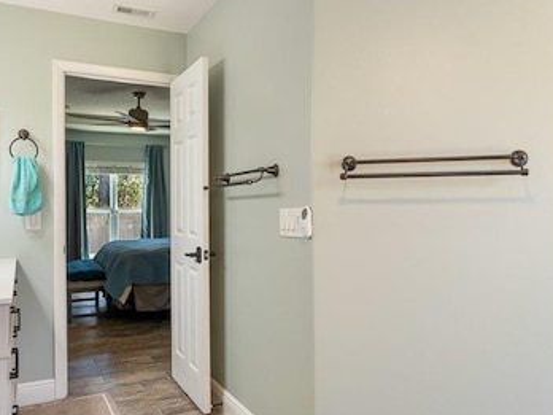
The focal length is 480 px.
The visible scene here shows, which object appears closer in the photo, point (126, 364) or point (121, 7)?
point (121, 7)

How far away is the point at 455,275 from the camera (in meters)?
1.78

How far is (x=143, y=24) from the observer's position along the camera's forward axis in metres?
3.27

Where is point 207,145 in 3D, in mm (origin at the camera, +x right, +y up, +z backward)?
(-387, 351, -2703)

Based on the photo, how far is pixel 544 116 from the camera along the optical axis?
5.49 feet

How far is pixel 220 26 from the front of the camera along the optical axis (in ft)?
9.36

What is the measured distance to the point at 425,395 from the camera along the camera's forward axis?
5.99 ft

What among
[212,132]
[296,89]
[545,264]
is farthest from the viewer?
[212,132]

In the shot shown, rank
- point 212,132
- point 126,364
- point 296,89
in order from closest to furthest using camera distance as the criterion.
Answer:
point 296,89 → point 212,132 → point 126,364

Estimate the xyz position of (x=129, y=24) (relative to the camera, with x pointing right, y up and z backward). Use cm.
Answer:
(-99, 124, -325)

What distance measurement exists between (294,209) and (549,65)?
1.10 meters

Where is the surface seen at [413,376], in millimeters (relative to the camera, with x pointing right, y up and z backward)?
(530, -647, -1836)

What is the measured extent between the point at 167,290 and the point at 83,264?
1424mm

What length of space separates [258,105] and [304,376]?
1296 millimetres

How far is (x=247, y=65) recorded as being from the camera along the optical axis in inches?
99.1

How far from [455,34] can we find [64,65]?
7.88ft

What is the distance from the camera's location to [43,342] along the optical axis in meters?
3.00

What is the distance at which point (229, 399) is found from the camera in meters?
2.76

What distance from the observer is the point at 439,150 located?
70.0 inches

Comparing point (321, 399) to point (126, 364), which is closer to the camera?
point (321, 399)

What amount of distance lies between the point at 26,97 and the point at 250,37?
1.50 m

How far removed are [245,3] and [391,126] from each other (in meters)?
1.21

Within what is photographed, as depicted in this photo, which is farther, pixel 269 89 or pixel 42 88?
pixel 42 88
